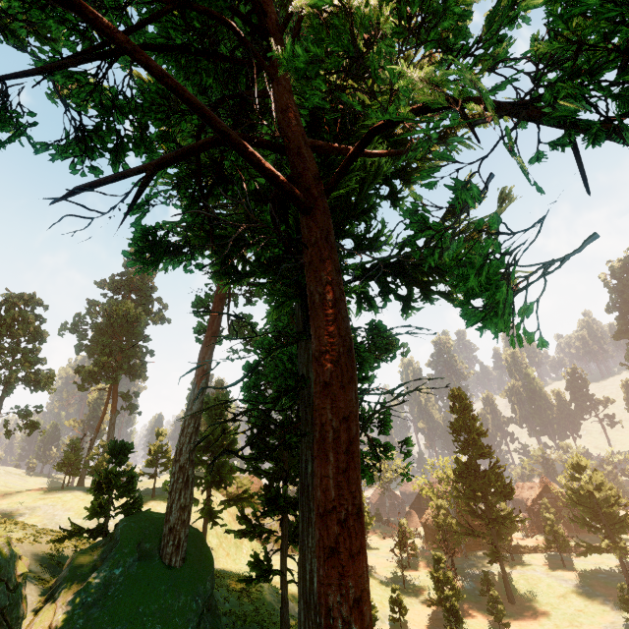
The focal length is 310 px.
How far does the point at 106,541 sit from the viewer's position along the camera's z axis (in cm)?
2081

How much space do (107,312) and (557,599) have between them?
73506 mm

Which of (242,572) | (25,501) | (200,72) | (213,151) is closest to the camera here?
(200,72)

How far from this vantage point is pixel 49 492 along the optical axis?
129 feet

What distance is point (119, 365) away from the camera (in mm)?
50719

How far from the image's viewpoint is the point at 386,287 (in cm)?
1755

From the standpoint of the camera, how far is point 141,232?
19.6 ft

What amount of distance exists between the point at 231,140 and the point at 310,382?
11442 millimetres

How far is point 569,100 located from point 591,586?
57484mm

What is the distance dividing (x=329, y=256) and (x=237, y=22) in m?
6.28

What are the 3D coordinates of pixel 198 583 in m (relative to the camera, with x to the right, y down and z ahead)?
(-6.99, 16.13, 18.88)

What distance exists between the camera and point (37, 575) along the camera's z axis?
63.6ft

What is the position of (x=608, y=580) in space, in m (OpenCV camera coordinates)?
(35.59, 32.15, 38.03)

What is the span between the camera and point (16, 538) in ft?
70.1

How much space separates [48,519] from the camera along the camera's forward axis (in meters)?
32.5

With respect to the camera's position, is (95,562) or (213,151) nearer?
(213,151)

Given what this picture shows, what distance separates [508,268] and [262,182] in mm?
5194

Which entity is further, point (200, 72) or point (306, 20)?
point (200, 72)

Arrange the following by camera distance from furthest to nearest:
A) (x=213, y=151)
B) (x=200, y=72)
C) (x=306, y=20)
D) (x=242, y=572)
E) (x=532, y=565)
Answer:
(x=532, y=565) → (x=242, y=572) → (x=213, y=151) → (x=200, y=72) → (x=306, y=20)

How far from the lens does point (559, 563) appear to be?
143 feet

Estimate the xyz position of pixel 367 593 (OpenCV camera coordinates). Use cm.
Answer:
(44, 232, 262)

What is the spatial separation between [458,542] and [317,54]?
57588mm

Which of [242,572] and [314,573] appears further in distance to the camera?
[242,572]
